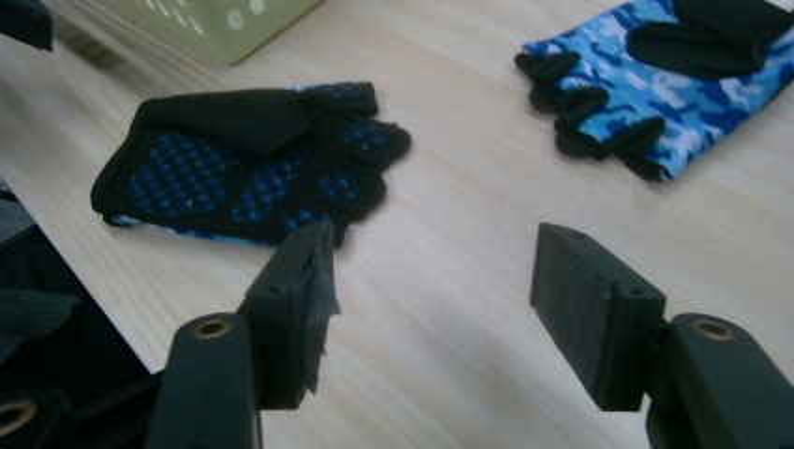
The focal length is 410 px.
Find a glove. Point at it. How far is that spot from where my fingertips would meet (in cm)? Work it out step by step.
Where the fingertips would meet: at (428, 248), depth ~ 11.2 cm
Glove: at (246, 163), depth ~ 17.2 cm
Forward = object depth - fingertip depth = 17.2 - 11.2 = 6.0 cm
Right of the fingertips ~ -7.2 cm
Down from the fingertips ~ -3.2 cm
Distance = sqrt(forward**2 + right**2 + down**2) = sqrt(6.0**2 + (-7.2)**2 + (-3.2)**2) = 9.9 cm
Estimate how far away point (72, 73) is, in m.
0.231
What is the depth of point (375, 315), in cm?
14.3
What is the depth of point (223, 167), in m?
0.171
